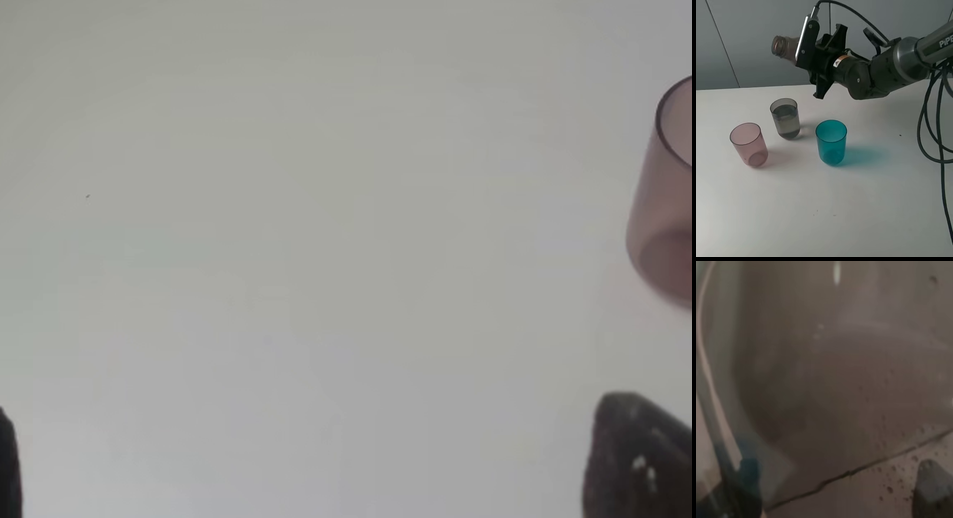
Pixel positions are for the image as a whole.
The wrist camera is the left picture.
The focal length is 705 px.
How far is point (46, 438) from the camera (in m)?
0.378
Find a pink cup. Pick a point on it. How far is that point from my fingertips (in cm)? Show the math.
Where the fingertips would meet: pixel (294, 424), depth ≈ 11.7 cm
Pink cup: pixel (681, 205), depth ≈ 33.4 cm
Ahead = object depth − fingertip depth = 33.4 − 11.7 = 21.7 cm
Right of the fingertips ≈ 19.1 cm
Down from the fingertips ≈ -3.0 cm
Distance = √(ahead² + right² + down²) = √(21.7² + 19.1² + (-3.0)²) = 29.1 cm
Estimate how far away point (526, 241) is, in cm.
41.5
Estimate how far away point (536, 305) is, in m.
0.389
